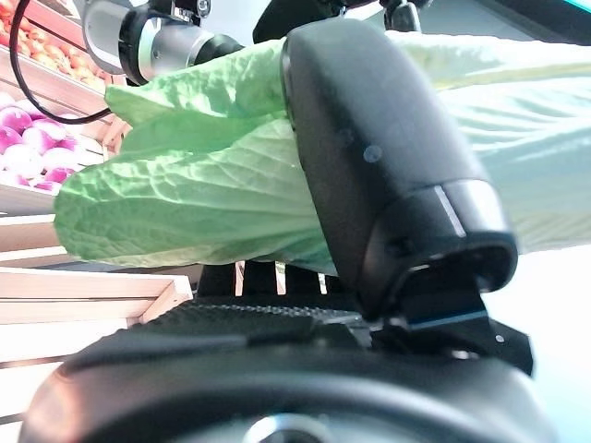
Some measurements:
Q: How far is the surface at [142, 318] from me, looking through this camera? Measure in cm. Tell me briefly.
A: The range from the camera to the surface at [142, 318] is 54.7 cm.
